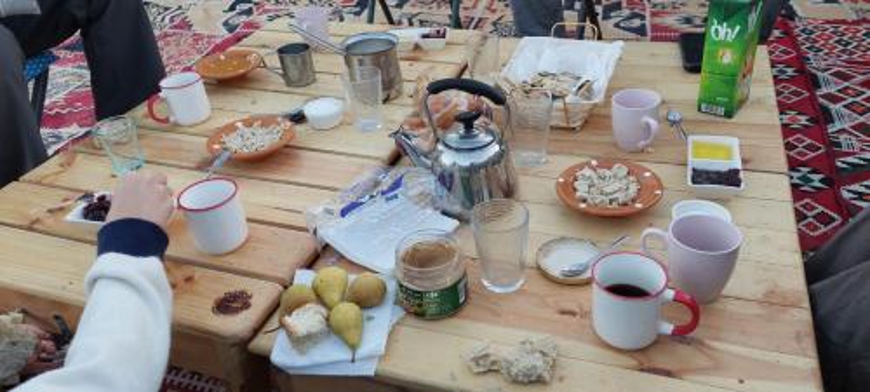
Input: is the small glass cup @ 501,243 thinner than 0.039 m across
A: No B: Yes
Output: A: No
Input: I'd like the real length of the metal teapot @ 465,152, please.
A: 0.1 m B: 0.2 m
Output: B: 0.2 m
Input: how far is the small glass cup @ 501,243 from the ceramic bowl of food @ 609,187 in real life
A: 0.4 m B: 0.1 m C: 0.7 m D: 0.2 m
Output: D: 0.2 m
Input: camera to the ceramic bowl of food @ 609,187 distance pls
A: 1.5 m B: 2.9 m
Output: A: 1.5 m
